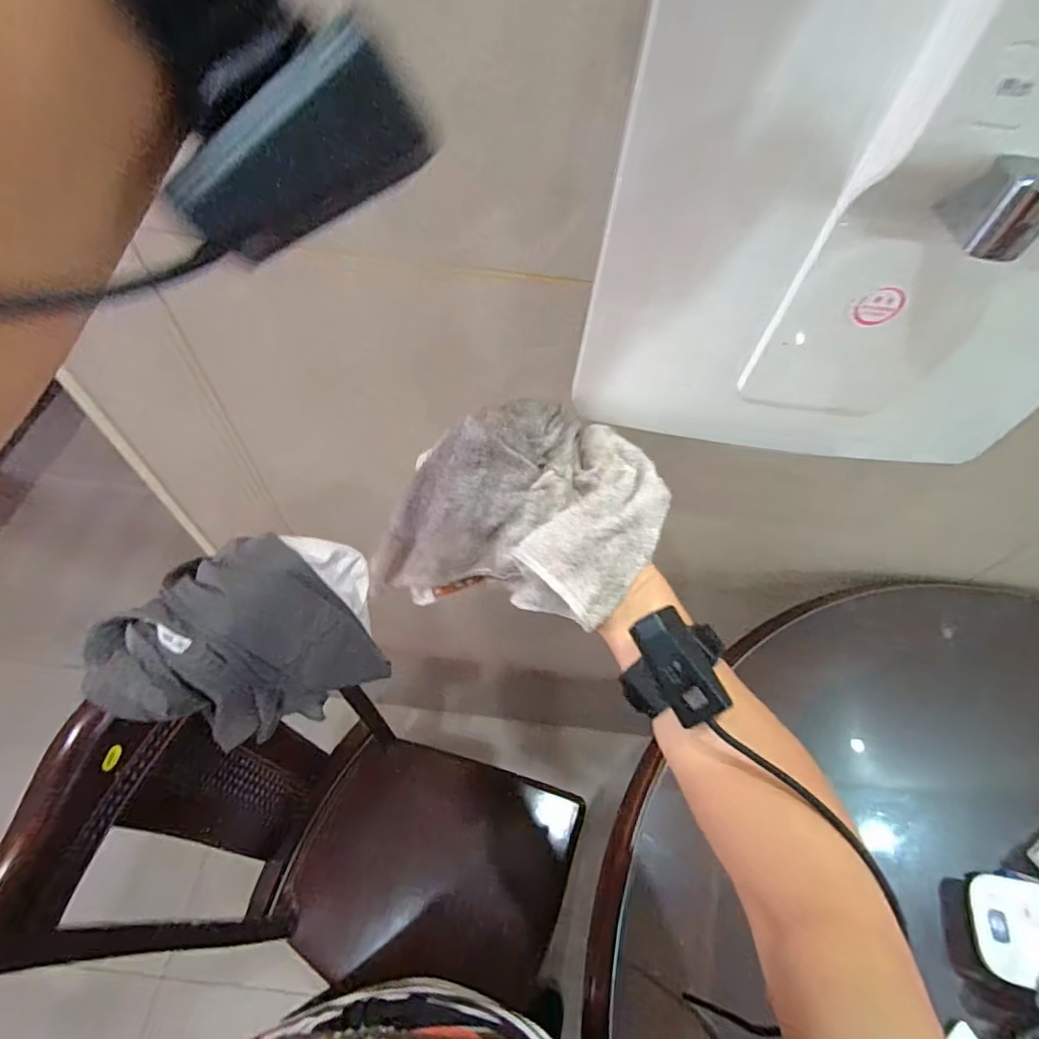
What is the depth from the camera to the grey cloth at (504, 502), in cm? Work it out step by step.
Edges: (415, 465), (647, 566)
Actual size across the view ≈ 21.1 cm
Size in the image = √((647 - 415)² + (566 - 465)²) = 253 px
Focal length ≈ 540 px
Depth = focal length · actual size / size in the image = 540 · 21.1 / 253 = 45.0 cm
